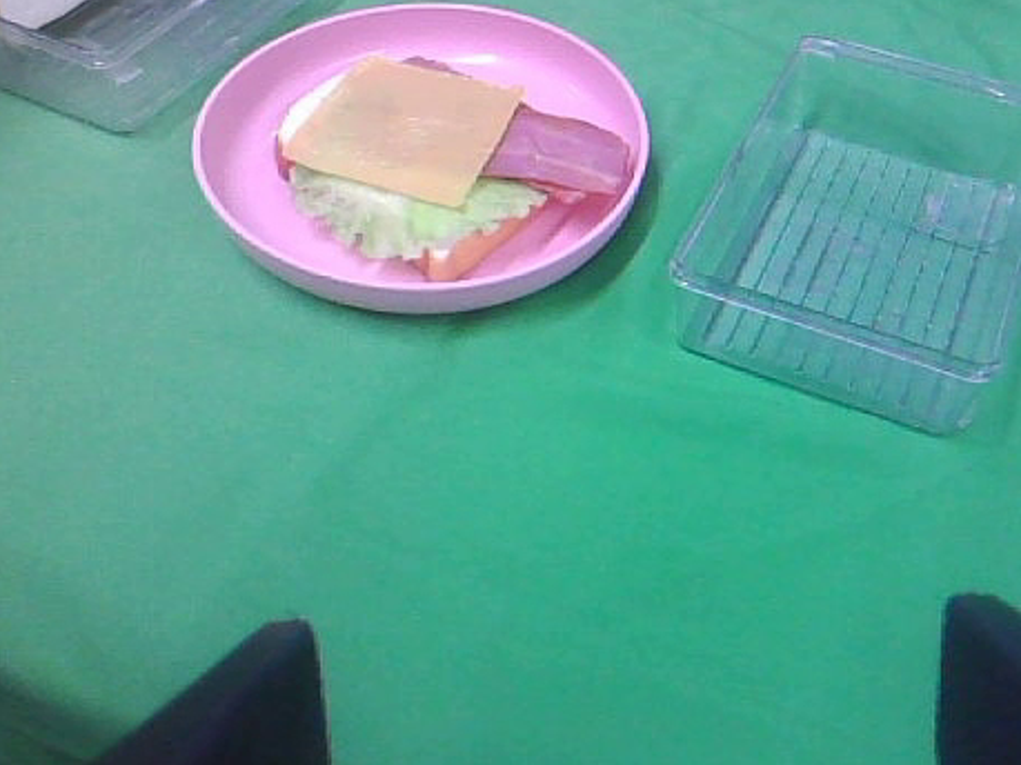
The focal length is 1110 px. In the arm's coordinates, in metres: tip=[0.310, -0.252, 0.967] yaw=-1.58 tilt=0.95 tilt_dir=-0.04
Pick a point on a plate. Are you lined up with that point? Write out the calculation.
Plate: pixel (241, 190)
Where the gripper would land if it went straight down: below the picture
Error right in the picture ≈ -0.145 m
Error up in the picture ≈ 0.306 m
Picture right, in the arm's axes = (cos(yaw), sin(yaw)) = (cos(-1.58), sin(-1.58)) = (-0.009, -1.000)
Picture up, in the arm's axes = (-sin(yaw), cos(yaw)) = (1.000, -0.009)
Move = error right * picture right + error up * picture up = -0.145 * (-0.009, -1.000) + 0.306 * (1.000, -0.009) = (0.307, 0.142) m
Goal = tip + move = (0.310, -0.252) + (0.307, 0.142) = (0.617, -0.110) m
Distance to move = sqrt(0.307^2 + 0.142^2) = 0.338 m
Lined up (within 0.02 m)? 0.338 >= 0.02, so no
